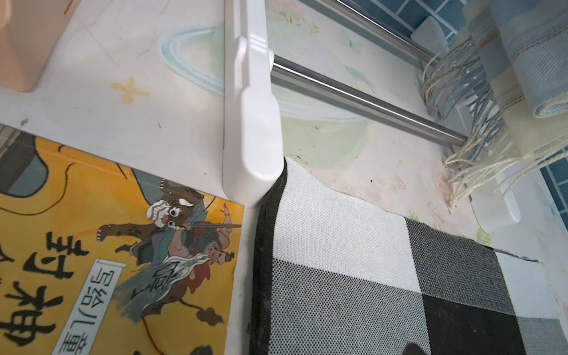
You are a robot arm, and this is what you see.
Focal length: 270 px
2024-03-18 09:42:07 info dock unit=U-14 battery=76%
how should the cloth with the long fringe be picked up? grip the folded fabric rather than the loose strands, so they don't snag or tangle.
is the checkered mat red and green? no, black, white and grey
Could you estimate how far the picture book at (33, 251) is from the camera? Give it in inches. Around 5.5 inches.
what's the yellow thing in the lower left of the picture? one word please book
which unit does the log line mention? U-14
